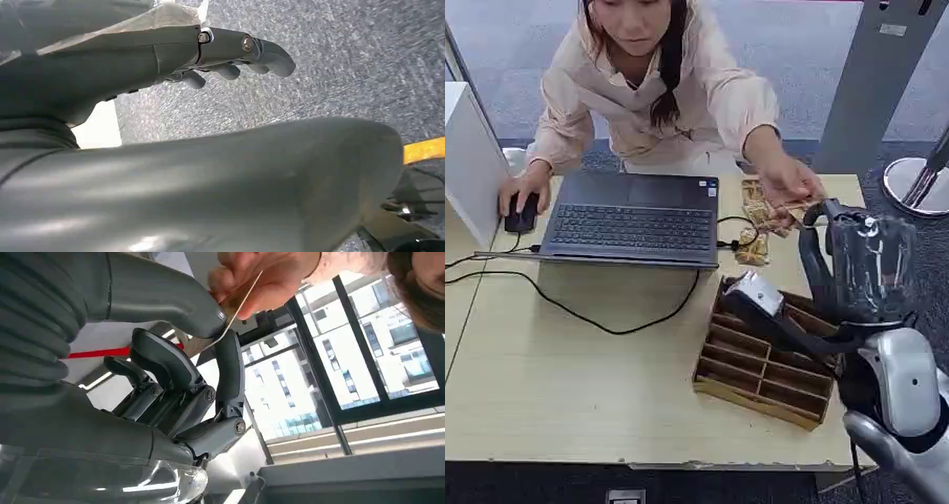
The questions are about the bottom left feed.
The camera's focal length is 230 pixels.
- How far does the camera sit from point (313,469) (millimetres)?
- 3267 millimetres.
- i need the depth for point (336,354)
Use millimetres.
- 3152 millimetres.
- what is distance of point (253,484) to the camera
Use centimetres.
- 323.9 centimetres.
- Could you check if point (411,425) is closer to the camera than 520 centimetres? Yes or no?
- Yes.
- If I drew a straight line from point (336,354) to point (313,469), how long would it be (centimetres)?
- 167.8 centimetres.
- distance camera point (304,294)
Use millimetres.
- 3246 millimetres.
